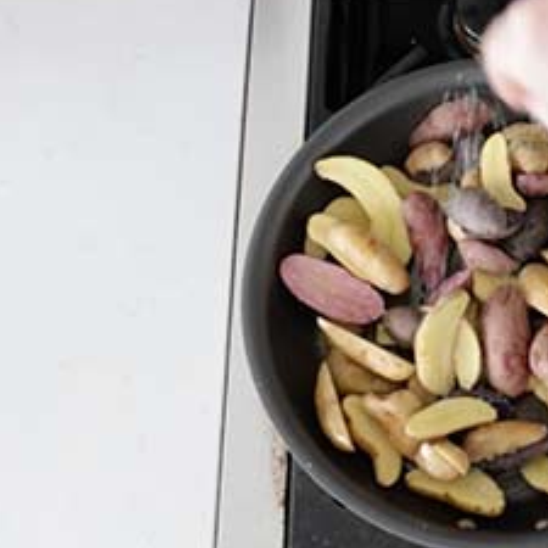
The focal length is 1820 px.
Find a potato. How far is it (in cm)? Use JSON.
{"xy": [505, 342], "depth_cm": 105.5}
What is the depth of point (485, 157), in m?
1.099
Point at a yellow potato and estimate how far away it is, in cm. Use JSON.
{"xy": [371, 200], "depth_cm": 109.3}
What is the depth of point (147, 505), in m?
1.167
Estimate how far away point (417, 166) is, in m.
1.118
